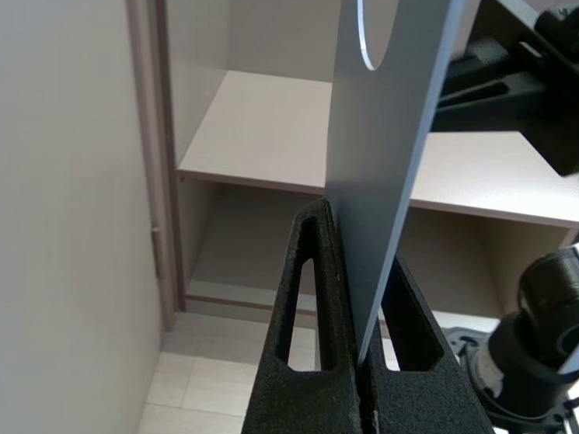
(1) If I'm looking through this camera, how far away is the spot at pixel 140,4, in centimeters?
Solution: 72.1 cm
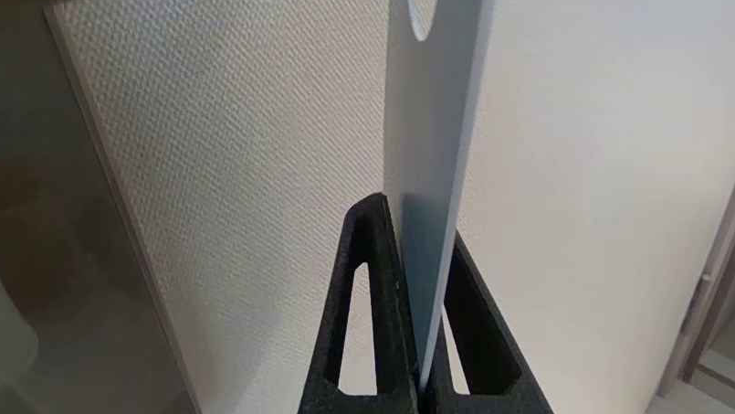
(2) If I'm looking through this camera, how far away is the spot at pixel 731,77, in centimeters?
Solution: 60.5 cm
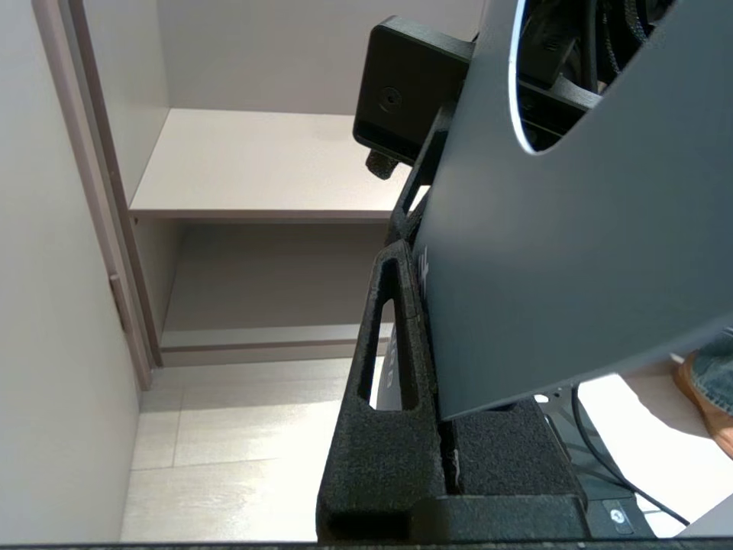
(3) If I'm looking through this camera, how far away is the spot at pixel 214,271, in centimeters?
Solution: 135.1 cm
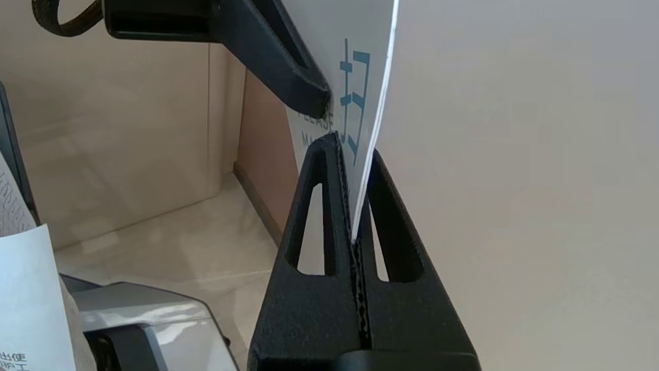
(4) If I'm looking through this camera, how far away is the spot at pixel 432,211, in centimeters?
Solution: 51.0 cm
